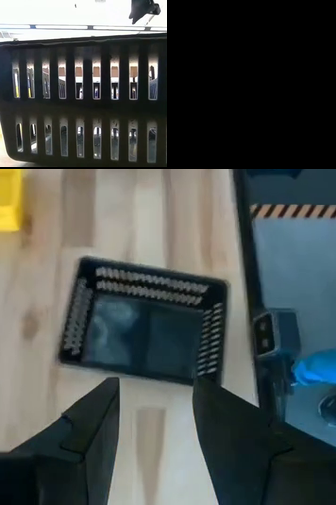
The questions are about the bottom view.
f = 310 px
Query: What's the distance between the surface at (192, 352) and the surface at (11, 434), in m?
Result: 0.212 m
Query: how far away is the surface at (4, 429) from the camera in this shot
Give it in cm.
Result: 29.7 cm
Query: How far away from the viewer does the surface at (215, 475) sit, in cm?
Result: 8.8 cm
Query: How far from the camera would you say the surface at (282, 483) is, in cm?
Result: 5.8 cm
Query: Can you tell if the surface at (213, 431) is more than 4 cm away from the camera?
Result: yes
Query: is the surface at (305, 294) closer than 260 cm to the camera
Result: yes
